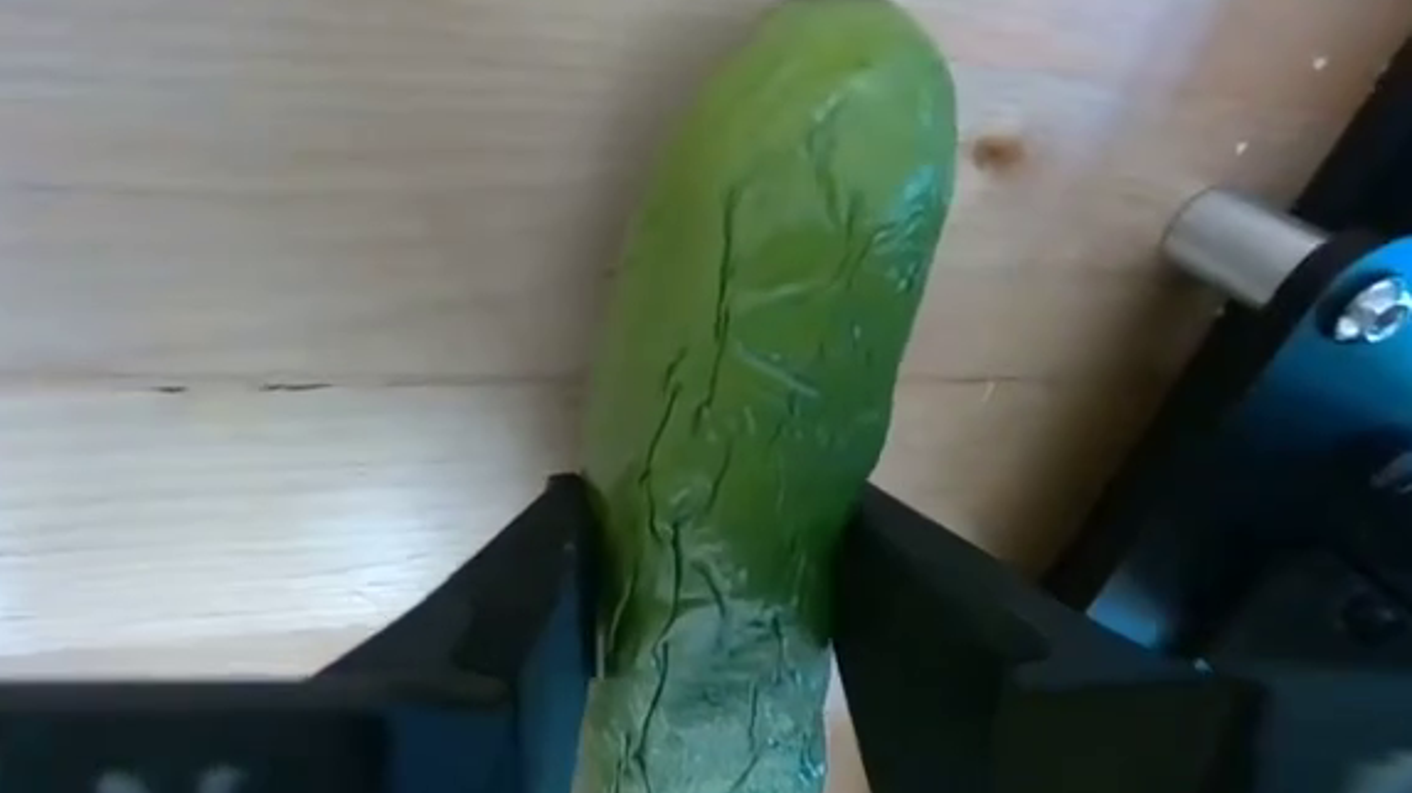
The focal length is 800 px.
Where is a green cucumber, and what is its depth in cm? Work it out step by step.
Pixel: (760, 350)
Endpoints: (593, 374), (884, 436)
Apparent size = √((884 - 593)² + (436 - 374)²) = 298 px
Actual size ≈ 3.2 cm
Depth = focal length × actual size / apparent size = 800 × 3.2 / 298 = 8.6 cm
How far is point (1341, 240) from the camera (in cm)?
10.9
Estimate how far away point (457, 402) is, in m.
0.105
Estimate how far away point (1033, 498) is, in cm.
14.7
